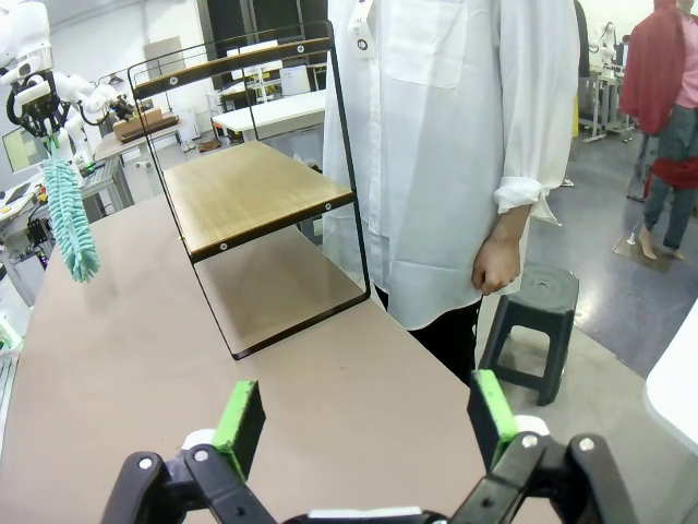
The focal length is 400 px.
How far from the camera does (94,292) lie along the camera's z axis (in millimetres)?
666

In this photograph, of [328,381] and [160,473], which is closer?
[160,473]

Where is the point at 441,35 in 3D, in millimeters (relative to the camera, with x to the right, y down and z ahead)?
(124, -321, 456)

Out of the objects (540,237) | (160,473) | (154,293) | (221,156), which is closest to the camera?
(160,473)

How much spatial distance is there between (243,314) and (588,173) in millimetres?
3163

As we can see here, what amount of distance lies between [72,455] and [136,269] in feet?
1.416

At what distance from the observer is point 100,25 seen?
3.851 m

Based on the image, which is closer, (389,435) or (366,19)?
(389,435)

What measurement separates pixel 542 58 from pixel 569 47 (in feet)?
0.147

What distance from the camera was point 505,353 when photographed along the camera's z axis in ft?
4.663

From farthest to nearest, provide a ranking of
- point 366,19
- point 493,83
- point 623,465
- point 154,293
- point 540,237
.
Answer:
1. point 540,237
2. point 623,465
3. point 154,293
4. point 366,19
5. point 493,83

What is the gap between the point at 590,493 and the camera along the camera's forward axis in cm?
6.9

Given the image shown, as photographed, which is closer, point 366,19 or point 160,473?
point 160,473

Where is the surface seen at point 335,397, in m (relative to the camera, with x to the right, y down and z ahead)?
(-0.016, 0.138, 0.417)

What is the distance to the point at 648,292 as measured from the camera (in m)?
1.543

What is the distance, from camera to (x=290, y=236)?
2.413ft

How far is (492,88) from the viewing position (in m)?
0.485

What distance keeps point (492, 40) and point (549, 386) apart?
1122 millimetres

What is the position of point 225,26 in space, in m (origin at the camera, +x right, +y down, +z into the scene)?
(-2.001, -3.945, 5.243)

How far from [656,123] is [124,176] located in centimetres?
340.3

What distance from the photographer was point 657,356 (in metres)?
1.244

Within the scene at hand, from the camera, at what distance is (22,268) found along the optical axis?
1898 mm

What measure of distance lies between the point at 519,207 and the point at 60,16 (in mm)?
5988
